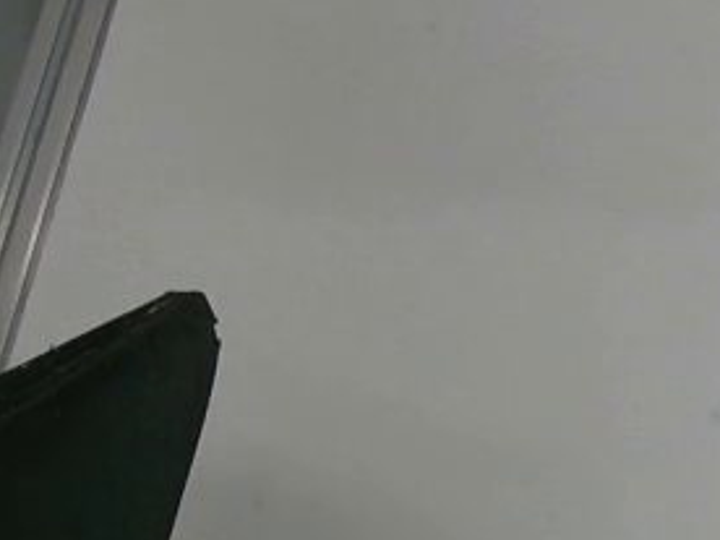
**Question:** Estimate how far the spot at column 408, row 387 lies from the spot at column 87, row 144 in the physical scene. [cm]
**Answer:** approx 15.3 cm

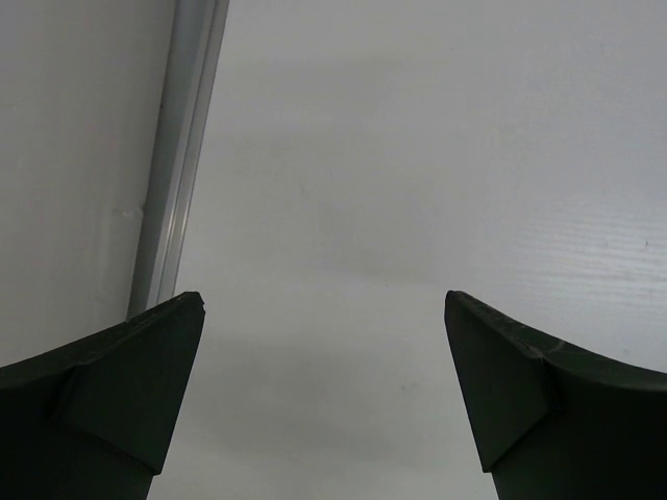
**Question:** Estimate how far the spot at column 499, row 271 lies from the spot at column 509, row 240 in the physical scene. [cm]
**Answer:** approx 2.2 cm

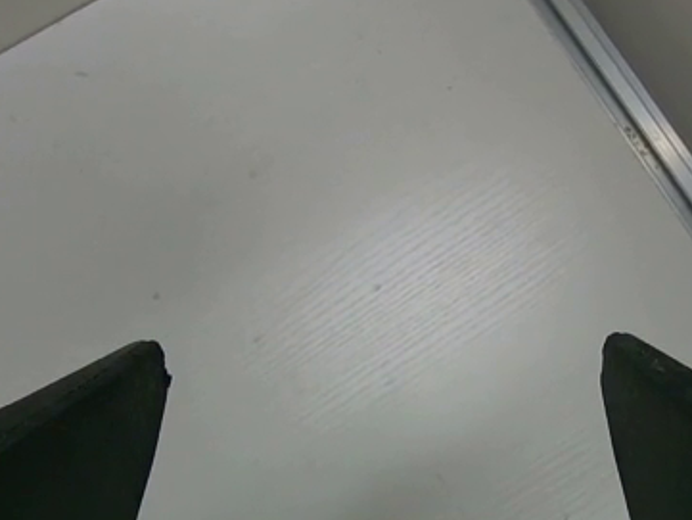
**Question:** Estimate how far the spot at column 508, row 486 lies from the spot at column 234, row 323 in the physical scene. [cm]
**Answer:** approx 16.8 cm

